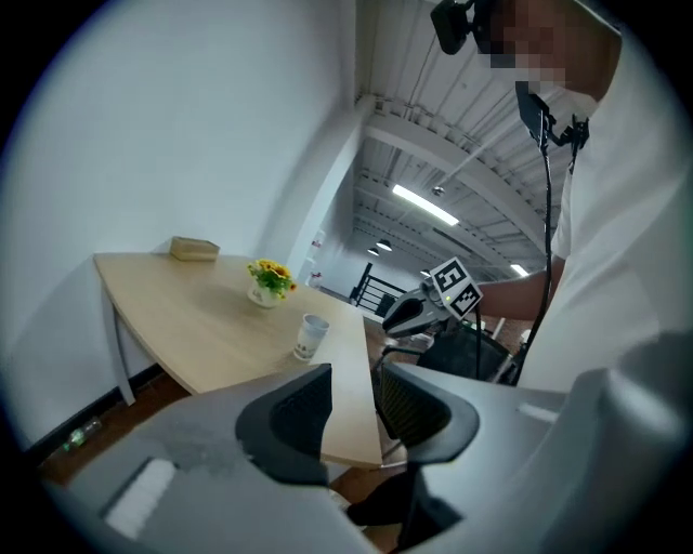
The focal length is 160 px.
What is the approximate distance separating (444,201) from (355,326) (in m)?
2.975

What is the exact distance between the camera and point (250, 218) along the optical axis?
3.304 feet

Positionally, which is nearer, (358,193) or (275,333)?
(275,333)

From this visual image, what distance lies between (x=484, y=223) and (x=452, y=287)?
342.2 cm

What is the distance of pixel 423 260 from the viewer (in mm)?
4337

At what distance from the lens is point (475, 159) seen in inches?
55.42

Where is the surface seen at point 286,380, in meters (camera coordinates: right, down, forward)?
(-0.037, 0.057, 0.082)

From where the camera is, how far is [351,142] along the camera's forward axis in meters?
1.365

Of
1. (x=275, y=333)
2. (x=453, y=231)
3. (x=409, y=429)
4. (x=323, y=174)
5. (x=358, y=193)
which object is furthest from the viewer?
(x=358, y=193)

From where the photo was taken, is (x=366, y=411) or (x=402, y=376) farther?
(x=366, y=411)

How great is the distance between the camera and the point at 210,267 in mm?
631

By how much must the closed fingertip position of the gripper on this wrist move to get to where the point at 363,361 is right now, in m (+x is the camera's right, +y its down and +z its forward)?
(0.033, 0.208, 0.386)

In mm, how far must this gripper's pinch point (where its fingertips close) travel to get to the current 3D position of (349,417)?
273

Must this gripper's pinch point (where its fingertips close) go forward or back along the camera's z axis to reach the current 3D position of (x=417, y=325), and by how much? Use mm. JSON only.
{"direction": "forward", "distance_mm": 184}

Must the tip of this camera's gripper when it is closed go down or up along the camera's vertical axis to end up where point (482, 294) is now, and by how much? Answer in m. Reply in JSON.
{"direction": "up", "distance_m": 0.028}

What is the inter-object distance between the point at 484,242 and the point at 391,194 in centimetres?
243.4

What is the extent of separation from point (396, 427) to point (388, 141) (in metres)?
2.291

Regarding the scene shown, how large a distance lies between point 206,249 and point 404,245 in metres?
4.331

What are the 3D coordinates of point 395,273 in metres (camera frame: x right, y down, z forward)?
(1.239, -0.217, 4.390)

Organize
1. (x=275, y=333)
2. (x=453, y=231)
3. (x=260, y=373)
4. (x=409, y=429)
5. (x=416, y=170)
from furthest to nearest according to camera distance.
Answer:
1. (x=453, y=231)
2. (x=416, y=170)
3. (x=275, y=333)
4. (x=260, y=373)
5. (x=409, y=429)

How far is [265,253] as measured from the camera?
139.7 cm

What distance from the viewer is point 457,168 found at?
1.396m

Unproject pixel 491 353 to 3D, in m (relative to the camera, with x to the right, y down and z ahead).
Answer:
(0.793, 0.409, 0.711)

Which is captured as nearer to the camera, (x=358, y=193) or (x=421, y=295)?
(x=421, y=295)

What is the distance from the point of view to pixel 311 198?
4.412ft

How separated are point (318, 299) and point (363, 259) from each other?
3.538 m

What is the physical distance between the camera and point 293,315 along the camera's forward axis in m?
0.614
